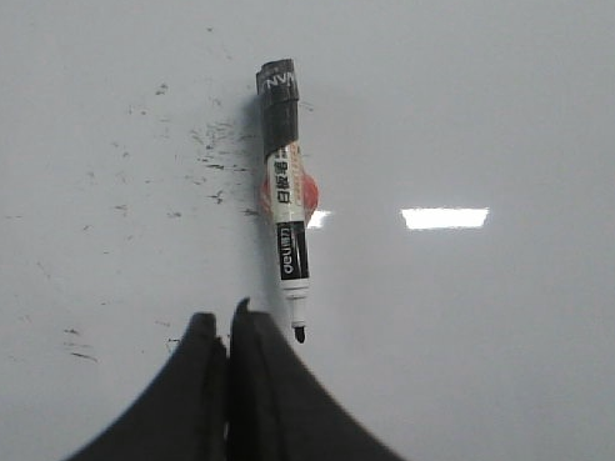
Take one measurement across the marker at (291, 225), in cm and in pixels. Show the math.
Actual span ≈ 13.9 cm
Opposite edges: (277, 61), (301, 341)
Span in pixels = √((301 − 277)² + (341 − 61)²) = 281 px
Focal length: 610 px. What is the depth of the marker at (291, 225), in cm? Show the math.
Distance from the camera = focal length × actual span ÷ span in pixels = 610 × 13.9 ÷ 281 = 30.2 cm
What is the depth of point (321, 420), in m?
0.08
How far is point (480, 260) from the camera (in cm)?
31.8
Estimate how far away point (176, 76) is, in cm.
32.7
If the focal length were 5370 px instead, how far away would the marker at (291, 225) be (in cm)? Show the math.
Distance from the camera = focal length × actual span ÷ span in pixels = 5370 × 13.9 ÷ 281 = 265.6 cm
